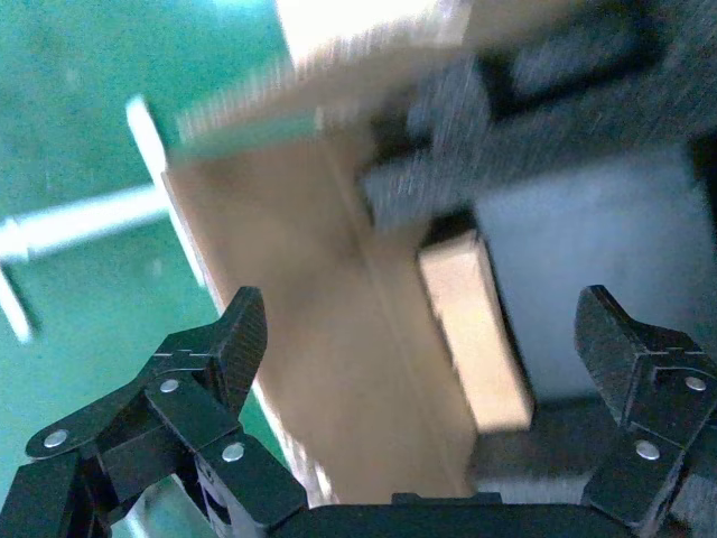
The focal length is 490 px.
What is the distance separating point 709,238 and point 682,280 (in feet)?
0.119

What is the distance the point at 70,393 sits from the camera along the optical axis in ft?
6.621

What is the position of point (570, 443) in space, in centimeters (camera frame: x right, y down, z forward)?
(17.3, 14.2, 38.7)

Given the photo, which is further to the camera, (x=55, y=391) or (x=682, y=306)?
(x=55, y=391)

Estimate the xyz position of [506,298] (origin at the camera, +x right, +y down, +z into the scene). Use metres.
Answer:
(0.131, 0.026, 0.425)

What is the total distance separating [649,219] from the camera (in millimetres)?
359

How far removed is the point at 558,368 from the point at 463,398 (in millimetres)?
90

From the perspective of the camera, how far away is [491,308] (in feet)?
1.346

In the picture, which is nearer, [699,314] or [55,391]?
[699,314]

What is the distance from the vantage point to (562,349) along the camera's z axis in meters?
0.421

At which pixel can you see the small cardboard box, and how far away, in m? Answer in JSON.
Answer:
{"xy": [476, 336], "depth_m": 0.421}

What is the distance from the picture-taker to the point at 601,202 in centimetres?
36.9

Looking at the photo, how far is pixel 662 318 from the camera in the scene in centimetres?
37.1

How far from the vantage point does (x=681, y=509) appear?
0.308m

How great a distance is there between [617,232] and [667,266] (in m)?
0.045

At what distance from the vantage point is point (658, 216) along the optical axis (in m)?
0.356

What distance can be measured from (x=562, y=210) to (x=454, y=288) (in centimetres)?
10.8
